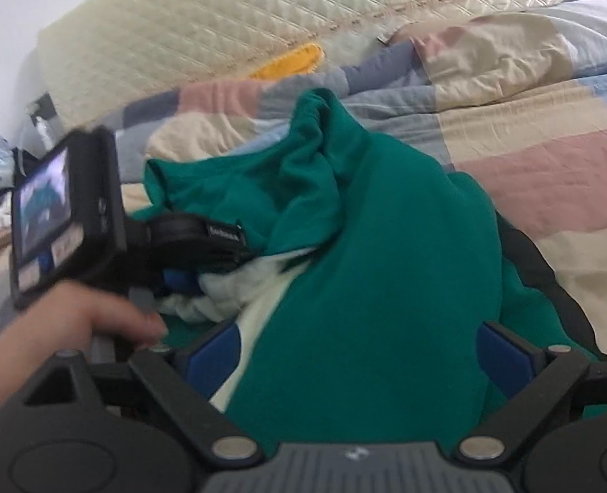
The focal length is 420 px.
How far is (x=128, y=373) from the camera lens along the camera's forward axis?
0.088 metres

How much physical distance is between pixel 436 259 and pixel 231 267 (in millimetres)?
159

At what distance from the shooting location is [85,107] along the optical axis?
1.119m

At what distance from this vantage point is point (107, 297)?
206mm

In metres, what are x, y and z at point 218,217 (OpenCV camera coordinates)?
(-0.088, -0.029, 0.432)

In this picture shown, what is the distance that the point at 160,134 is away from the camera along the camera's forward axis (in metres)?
0.799

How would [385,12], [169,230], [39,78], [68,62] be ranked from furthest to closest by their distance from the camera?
[39,78]
[68,62]
[385,12]
[169,230]

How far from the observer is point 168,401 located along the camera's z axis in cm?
7.4

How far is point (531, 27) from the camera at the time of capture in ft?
1.811

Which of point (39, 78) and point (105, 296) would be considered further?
point (39, 78)

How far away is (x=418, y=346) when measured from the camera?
24.1cm

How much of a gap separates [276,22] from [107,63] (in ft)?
1.680

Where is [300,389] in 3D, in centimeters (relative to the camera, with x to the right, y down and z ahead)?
(-0.3, 9.0, 25.6)

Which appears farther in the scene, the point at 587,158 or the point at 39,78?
the point at 39,78

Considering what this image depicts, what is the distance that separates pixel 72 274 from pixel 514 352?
21.1 cm

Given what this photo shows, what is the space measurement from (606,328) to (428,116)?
0.448 meters

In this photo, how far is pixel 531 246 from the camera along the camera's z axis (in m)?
0.275

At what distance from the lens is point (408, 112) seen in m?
0.614

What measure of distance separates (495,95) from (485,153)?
175 millimetres

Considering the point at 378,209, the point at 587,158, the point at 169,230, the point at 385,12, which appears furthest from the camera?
the point at 385,12

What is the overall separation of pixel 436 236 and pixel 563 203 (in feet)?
0.500

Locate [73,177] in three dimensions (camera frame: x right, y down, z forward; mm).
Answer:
(-130, -37, 210)

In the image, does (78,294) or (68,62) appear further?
(68,62)
